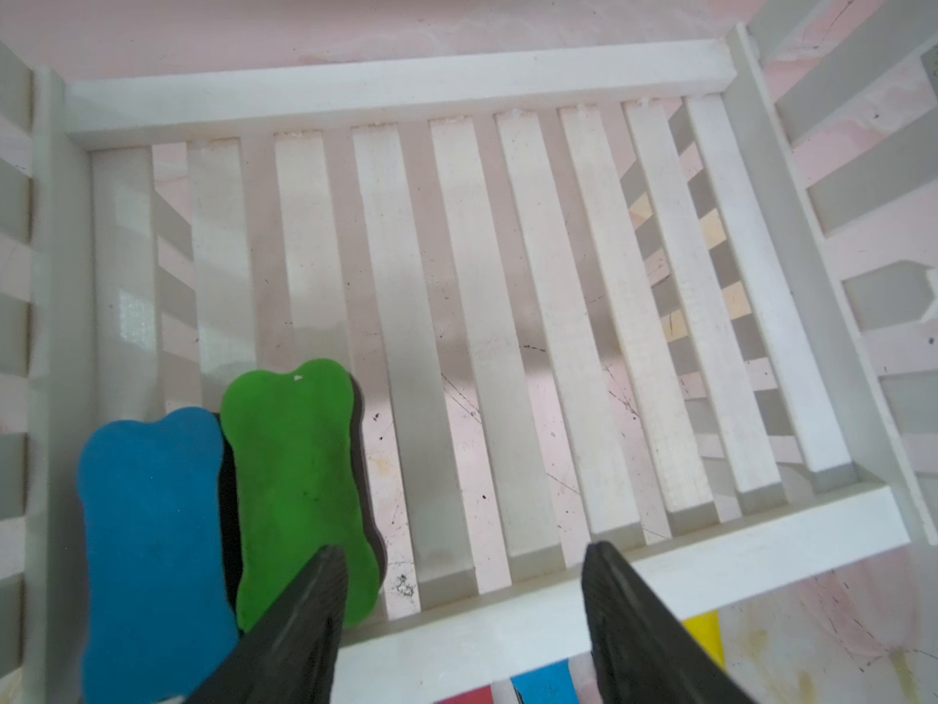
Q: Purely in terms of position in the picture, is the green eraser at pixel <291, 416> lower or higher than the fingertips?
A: higher
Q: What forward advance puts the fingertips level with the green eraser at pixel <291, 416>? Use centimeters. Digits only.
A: 3.3
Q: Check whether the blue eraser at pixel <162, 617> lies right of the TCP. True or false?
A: false
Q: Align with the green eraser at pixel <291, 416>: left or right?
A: left
